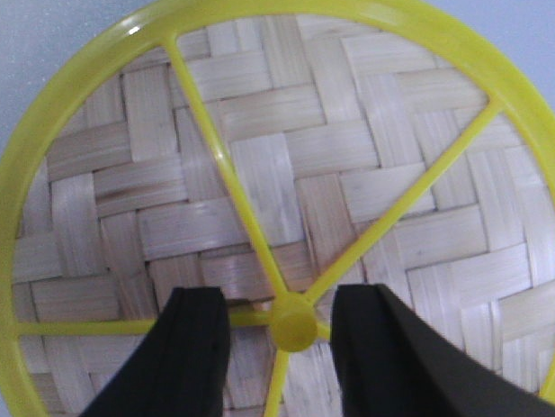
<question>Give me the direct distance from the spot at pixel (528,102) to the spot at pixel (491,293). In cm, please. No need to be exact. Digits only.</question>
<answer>7</answer>
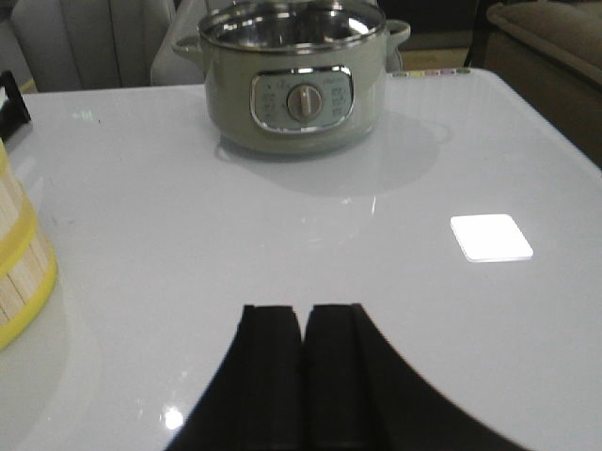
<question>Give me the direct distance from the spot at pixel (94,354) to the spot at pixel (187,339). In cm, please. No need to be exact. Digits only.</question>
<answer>7</answer>
